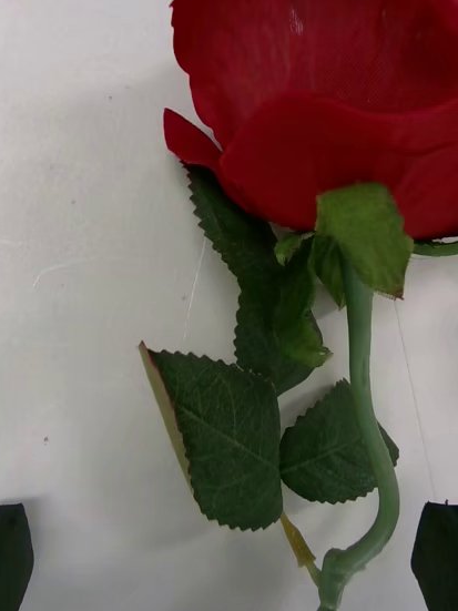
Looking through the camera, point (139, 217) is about eleven centimetres away.
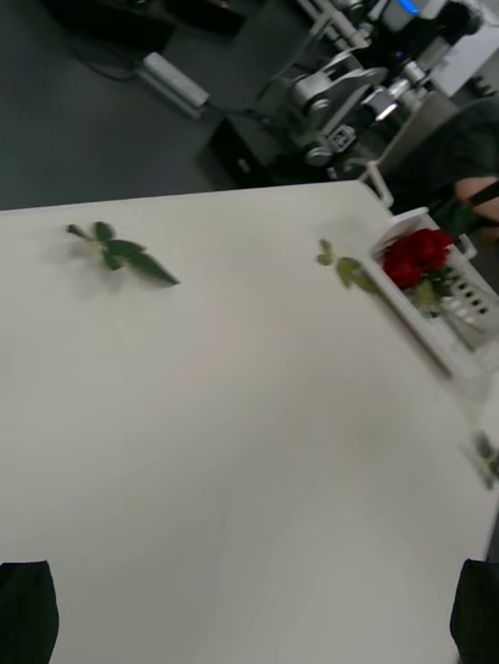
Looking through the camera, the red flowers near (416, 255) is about one hundred three centimetres away.
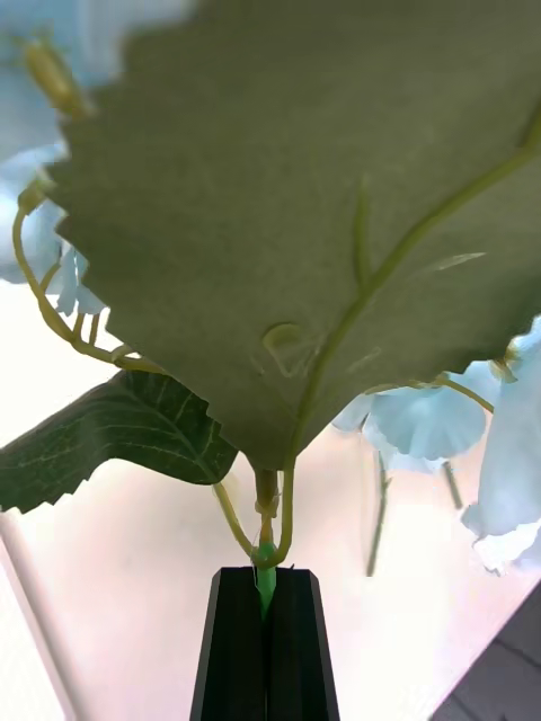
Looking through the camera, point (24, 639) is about thirty-four centimetres away.
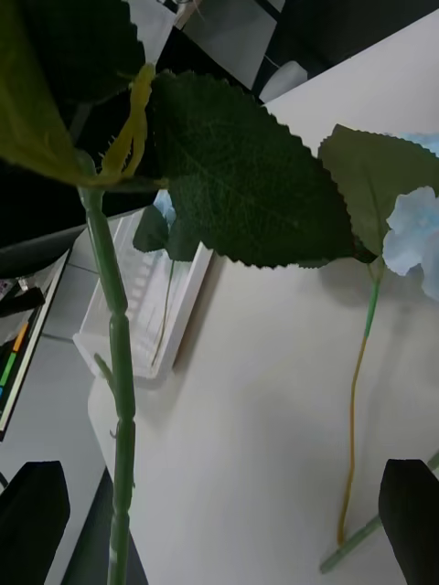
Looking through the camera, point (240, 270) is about fifty-two centimetres away.
